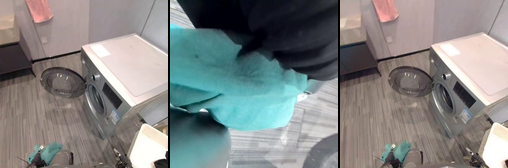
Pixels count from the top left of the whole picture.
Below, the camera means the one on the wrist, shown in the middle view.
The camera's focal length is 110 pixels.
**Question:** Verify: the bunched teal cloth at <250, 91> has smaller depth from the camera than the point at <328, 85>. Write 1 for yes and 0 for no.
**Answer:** 1

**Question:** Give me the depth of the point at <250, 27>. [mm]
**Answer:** 66 millimetres or so.

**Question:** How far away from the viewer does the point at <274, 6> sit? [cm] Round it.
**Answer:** 5 centimetres from the camera.

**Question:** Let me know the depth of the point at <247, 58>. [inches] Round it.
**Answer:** It's 3 inches away.

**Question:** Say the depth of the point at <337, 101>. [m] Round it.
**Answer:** It's 0.91 metres away.

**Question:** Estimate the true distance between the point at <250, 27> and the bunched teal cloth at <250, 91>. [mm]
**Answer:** About 40 millimetres.

